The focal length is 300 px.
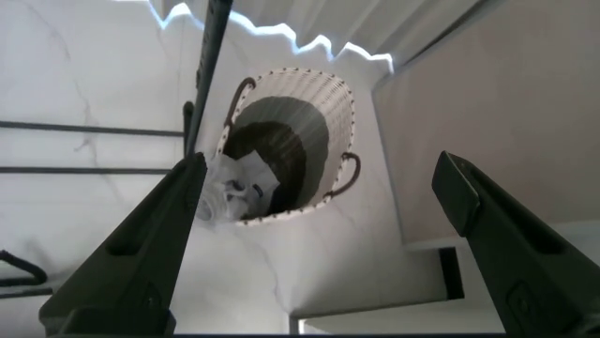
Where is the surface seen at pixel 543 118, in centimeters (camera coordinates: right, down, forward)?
(75.9, -15.7, 92.6)

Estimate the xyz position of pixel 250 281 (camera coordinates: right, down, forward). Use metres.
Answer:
(-0.168, 0.397, 1.078)

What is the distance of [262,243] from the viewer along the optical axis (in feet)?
3.71

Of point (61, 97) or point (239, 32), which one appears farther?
point (239, 32)

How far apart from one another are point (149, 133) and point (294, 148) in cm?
52.5

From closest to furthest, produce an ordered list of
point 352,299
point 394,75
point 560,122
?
point 560,122 < point 352,299 < point 394,75

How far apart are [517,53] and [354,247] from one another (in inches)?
35.76

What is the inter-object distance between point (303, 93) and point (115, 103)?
669mm

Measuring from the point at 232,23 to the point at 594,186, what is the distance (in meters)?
1.41

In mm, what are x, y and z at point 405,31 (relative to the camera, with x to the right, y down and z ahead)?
(526, -675, 1474)

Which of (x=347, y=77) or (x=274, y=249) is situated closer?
(x=274, y=249)

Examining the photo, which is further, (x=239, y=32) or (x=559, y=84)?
(x=239, y=32)

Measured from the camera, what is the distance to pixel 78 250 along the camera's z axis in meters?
0.91

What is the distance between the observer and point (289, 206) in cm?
105.2

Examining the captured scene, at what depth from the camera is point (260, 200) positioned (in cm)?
111.6

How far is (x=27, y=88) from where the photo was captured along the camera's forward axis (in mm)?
972

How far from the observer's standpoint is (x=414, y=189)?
1.32m

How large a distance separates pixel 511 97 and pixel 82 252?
57.20 inches

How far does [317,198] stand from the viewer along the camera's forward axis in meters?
0.84

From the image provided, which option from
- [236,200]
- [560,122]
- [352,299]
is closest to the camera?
[236,200]

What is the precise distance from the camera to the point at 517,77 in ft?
3.24

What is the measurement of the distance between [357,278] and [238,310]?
19.47 inches

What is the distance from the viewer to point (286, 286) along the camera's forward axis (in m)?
1.12
